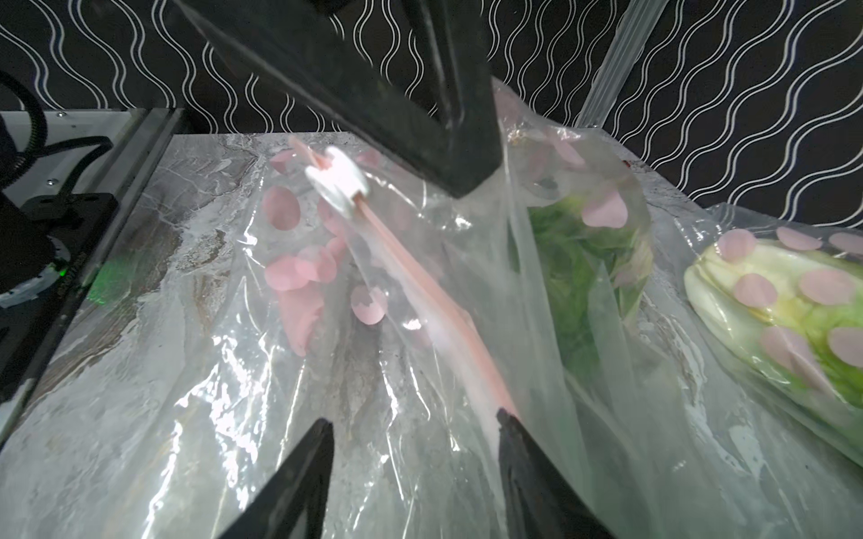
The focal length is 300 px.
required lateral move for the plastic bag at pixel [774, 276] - Right
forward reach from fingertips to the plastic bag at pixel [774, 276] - 14.8 centimetres
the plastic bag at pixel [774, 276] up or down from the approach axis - Down
